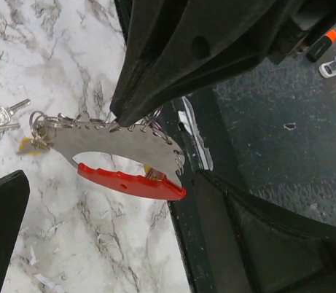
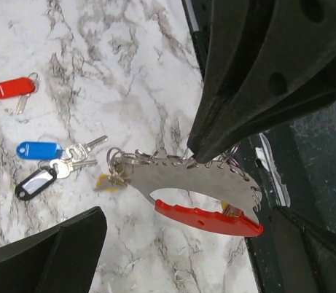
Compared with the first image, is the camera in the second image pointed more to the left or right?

left

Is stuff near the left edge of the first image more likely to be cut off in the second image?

no

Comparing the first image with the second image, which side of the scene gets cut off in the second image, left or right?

right

